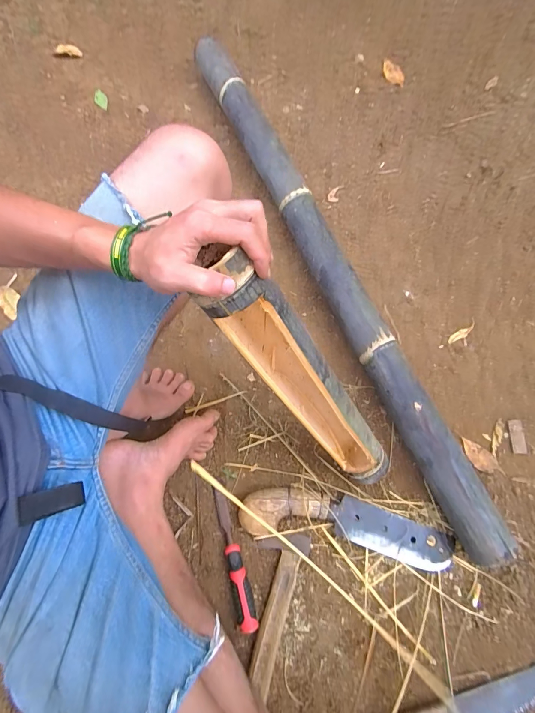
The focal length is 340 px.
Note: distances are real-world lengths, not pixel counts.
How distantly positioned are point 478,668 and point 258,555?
0.396 metres

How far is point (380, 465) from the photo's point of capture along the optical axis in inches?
23.37

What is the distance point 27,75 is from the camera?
3.133ft

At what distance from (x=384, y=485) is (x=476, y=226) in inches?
25.55

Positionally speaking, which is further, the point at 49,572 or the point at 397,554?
the point at 397,554

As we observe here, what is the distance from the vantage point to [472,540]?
568 millimetres

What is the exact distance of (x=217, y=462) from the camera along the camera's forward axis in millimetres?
646

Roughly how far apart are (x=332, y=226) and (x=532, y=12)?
3.279ft

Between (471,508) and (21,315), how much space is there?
2.341 ft

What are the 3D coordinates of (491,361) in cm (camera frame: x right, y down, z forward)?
(47.8, 1.1, 73.3)

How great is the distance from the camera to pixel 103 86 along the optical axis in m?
0.947

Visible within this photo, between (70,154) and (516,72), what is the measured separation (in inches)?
48.89

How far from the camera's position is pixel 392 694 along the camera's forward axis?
1.736ft

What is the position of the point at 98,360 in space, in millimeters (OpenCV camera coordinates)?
(-206, 6, 420)

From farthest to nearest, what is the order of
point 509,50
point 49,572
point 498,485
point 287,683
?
point 509,50, point 498,485, point 287,683, point 49,572

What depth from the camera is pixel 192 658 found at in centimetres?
35.7

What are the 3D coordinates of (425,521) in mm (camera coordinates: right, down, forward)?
(286, 300, 624)

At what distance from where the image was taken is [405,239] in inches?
32.44

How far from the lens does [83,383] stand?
1.374 ft

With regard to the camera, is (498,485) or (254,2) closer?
(498,485)

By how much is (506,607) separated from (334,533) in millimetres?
315

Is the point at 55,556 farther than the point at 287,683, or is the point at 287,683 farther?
the point at 287,683

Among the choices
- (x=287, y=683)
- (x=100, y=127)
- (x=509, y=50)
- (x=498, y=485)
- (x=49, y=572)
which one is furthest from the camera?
(x=509, y=50)
